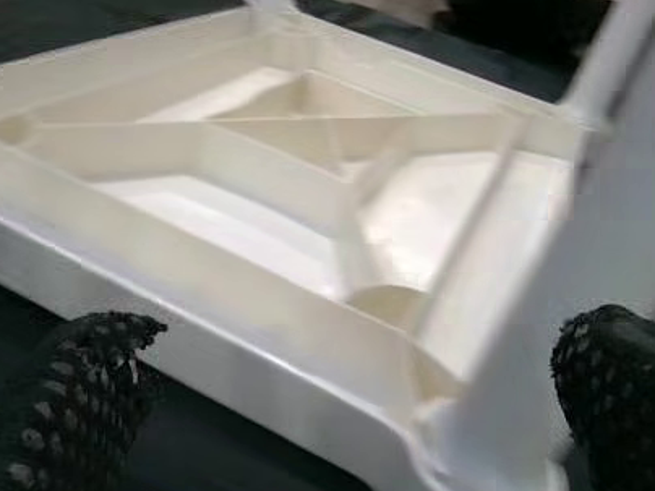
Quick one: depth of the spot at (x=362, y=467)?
Somewhere near 0.233 m.
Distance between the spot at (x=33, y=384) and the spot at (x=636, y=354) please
approx 0.073 m
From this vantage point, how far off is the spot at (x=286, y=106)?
Roughly 0.505 m from the viewpoint.
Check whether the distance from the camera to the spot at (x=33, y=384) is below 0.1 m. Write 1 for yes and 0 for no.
1
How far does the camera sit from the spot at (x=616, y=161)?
It's 0.174 m away.
